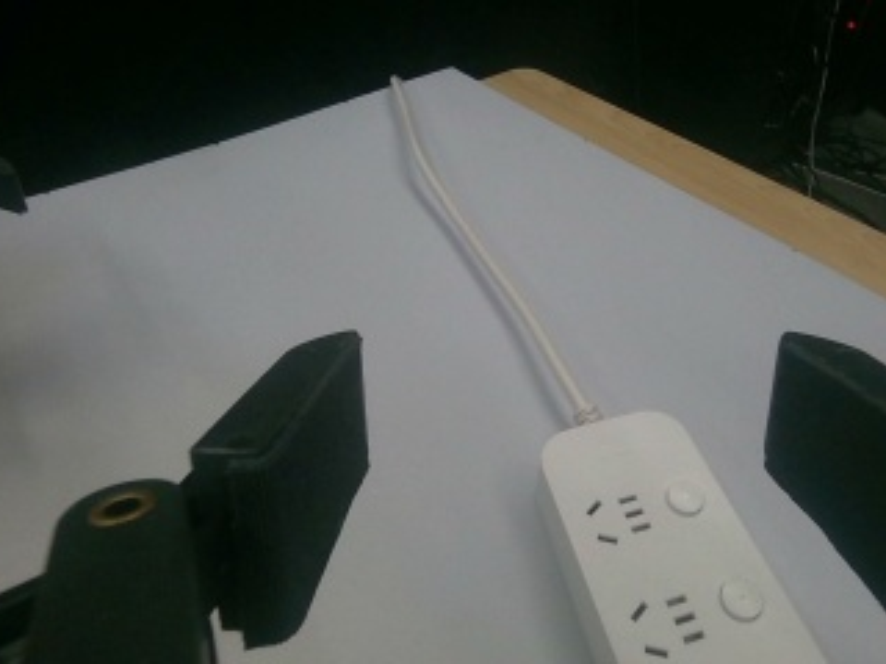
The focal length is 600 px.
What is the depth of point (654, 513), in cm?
23.7
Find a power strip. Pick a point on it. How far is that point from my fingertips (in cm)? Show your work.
Where the fingertips would meet: pixel (547, 366), depth ≈ 11.2 cm
Power strip: pixel (679, 596), depth ≈ 21.4 cm
Ahead = object depth - fingertip depth = 21.4 - 11.2 = 10.2 cm
Right of the fingertips ≈ 5.5 cm
Down from the fingertips ≈ 8.8 cm
Distance = sqrt(ahead^2 + right^2 + down^2) = sqrt(10.2^2 + 5.5^2 + 8.8^2) = 14.6 cm
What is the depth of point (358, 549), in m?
0.259
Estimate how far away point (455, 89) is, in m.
0.582
